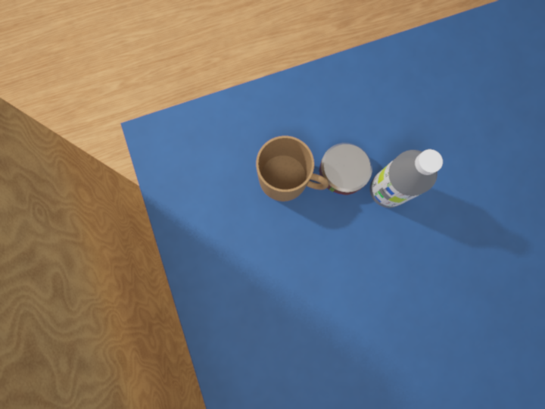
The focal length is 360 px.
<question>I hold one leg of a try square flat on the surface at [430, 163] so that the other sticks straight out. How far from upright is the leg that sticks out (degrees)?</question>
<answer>0</answer>
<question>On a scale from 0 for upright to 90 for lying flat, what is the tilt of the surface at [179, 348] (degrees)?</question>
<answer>0</answer>
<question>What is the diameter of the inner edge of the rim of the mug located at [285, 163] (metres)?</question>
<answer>0.08</answer>
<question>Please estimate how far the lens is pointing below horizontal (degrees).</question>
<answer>80</answer>
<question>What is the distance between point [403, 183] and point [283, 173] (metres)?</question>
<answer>0.21</answer>
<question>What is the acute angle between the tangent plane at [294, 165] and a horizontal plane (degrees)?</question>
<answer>0</answer>
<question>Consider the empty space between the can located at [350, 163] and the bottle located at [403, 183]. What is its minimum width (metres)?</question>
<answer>0.01</answer>
